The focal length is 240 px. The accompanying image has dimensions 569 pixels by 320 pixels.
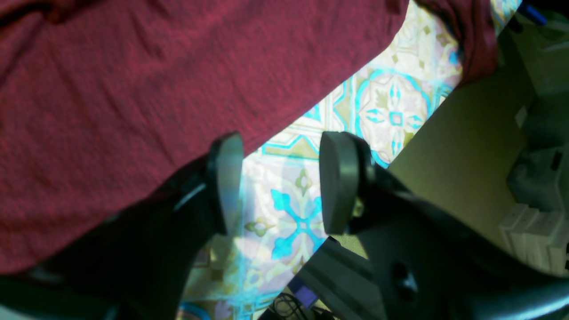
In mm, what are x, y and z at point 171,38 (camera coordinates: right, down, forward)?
(-70, -74, 142)

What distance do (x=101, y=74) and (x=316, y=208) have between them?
0.508ft

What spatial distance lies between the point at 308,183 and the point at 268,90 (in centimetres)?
7.3

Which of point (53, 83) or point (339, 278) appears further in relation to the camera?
point (339, 278)

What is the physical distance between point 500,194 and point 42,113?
80.19 inches

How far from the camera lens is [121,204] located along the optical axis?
0.14 m

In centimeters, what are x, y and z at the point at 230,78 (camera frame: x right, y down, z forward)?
(-3.9, -5.5, 15.8)

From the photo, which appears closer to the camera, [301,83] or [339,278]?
[301,83]

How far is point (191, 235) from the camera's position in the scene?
0.08m

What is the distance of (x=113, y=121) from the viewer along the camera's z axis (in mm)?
132

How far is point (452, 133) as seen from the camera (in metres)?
1.35

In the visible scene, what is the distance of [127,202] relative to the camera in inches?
5.38

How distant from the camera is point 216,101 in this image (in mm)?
155

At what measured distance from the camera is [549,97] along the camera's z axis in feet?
5.12

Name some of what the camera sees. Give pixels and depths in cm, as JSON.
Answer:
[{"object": "t-shirt", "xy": [134, 89], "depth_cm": 13.5}]

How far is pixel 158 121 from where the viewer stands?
142 millimetres

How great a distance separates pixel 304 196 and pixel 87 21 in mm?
162

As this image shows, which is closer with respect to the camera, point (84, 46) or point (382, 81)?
point (84, 46)
